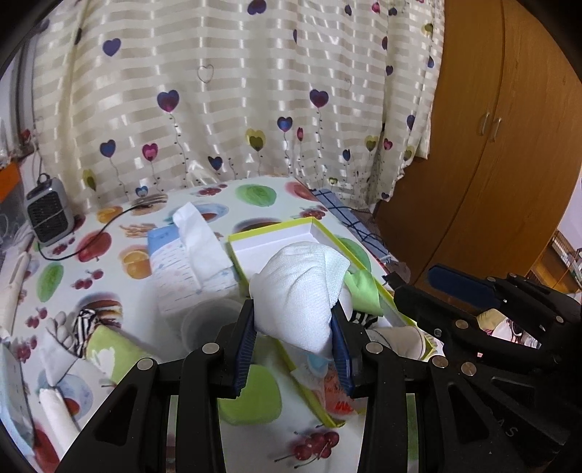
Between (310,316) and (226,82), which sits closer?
(310,316)

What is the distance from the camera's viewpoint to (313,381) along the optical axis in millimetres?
172

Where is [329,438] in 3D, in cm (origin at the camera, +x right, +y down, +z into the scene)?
(3.9, 18.9, 16.0)

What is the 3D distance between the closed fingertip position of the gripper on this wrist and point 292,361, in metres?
0.098

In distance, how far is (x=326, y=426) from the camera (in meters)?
0.169

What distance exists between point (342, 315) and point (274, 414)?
109 millimetres

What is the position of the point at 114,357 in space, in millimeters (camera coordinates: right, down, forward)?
(-174, 108, 150)

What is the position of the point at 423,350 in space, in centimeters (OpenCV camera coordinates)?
(14.7, 11.4, 19.8)

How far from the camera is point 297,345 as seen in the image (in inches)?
3.68

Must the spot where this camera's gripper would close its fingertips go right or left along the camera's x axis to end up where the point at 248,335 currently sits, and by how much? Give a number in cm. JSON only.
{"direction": "left", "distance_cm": 1.8}

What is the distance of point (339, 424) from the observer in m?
0.147

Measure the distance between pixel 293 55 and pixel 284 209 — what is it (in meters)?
0.440

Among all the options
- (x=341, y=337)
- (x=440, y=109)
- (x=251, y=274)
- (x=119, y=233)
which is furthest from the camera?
(x=440, y=109)

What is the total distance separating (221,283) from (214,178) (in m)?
0.490

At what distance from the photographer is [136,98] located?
1.191 feet

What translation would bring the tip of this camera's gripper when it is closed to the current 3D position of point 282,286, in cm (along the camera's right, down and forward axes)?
(-0.3, -1.7, -2.7)

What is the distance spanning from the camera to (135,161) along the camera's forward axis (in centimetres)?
44.8

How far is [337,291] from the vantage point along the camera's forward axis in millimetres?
112

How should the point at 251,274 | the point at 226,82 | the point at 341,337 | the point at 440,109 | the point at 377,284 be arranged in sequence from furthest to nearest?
the point at 440,109
the point at 226,82
the point at 251,274
the point at 377,284
the point at 341,337

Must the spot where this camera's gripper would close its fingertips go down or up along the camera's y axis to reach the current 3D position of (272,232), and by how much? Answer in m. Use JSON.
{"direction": "up", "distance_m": 0.058}

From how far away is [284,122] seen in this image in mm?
560

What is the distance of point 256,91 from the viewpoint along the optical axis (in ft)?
1.644

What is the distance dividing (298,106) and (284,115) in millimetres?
75

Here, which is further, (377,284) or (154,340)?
(377,284)

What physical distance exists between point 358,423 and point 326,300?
7.16 inches

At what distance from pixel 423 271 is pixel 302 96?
0.904 m

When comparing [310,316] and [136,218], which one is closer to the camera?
[310,316]
